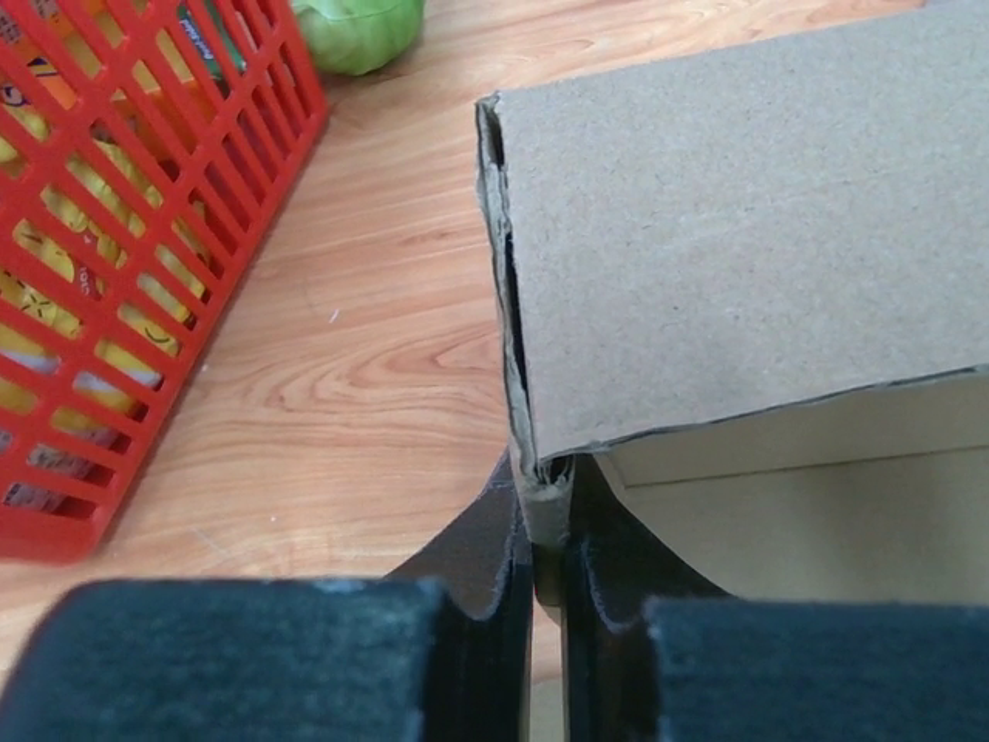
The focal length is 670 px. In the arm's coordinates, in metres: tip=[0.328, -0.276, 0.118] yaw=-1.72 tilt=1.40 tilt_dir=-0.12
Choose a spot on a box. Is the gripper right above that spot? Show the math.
Box: at (847, 232)
Where the gripper would land: (549, 455)
Gap right in the picture ≈ 0.049 m
Gap up in the picture ≈ 0.000 m
Picture right, in the arm's axes = (cos(yaw), sin(yaw)) = (cos(-1.72), sin(-1.72)) = (-0.149, -0.989)
Picture up, in the arm's axes = (-sin(yaw), cos(yaw)) = (0.989, -0.149)
Move = gap right * picture right + gap up * picture up = 0.049 * (-0.149, -0.989) + 0.000 * (0.989, -0.149) = (-0.007, -0.048) m
Goal = tip + move = (0.328, -0.276) + (-0.007, -0.048) = (0.321, -0.324) m
Length of the move = sqrt((-0.007)^2 + (-0.048)^2) = 0.049 m
Lined up (within 0.02 m)? 0.049 >= 0.02, so no
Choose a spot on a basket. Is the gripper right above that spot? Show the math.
Basket: at (74, 232)
Where the gripper would land: (549, 455)
Gap right in the picture ≈ -0.160 m
Gap up in the picture ≈ 0.089 m
Picture right, in the arm's axes = (cos(yaw), sin(yaw)) = (cos(-1.72), sin(-1.72)) = (-0.149, -0.989)
Picture up, in the arm's axes = (-sin(yaw), cos(yaw)) = (0.989, -0.149)
Move = gap right * picture right + gap up * picture up = -0.160 * (-0.149, -0.989) + 0.089 * (0.989, -0.149) = (0.112, 0.145) m
Goal = tip + move = (0.328, -0.276) + (0.112, 0.145) = (0.440, -0.131) m
Length of the move = sqrt(0.112^2 + 0.145^2) = 0.183 m
Lined up (within 0.02 m)? 0.183 >= 0.02, so no
